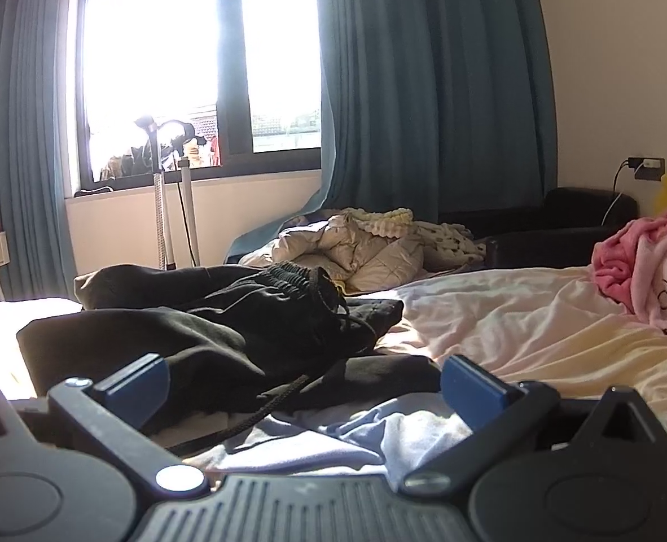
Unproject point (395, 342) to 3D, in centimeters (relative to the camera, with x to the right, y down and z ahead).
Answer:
(8.9, 10.2, 59.7)

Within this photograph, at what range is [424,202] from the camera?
5.936 feet

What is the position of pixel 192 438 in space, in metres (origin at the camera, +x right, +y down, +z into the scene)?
(-0.135, 0.165, 0.374)

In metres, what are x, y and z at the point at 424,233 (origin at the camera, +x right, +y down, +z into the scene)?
(0.323, -0.132, 1.475)

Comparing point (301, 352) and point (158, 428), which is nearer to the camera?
point (158, 428)

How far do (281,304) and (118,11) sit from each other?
210.8 centimetres

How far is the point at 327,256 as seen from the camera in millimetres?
1399

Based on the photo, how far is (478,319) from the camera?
65.0cm

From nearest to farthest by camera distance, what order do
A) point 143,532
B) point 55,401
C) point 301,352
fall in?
point 143,532
point 55,401
point 301,352

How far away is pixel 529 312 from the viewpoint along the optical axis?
642 mm

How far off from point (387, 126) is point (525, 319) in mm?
1311

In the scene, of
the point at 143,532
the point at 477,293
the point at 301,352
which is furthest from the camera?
the point at 477,293

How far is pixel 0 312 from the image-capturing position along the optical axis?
1.968 feet

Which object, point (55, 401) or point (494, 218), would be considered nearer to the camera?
point (55, 401)

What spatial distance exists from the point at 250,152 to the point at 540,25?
1615mm

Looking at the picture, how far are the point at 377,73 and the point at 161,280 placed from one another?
1458 millimetres

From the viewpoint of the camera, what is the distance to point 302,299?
522 mm

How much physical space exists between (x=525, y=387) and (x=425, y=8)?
1998 millimetres

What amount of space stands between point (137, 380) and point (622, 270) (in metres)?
0.808

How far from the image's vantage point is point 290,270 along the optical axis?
582 mm

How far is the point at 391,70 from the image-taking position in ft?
5.479

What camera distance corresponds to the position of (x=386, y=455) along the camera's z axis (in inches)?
13.08

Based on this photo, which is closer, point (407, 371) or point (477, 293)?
point (407, 371)
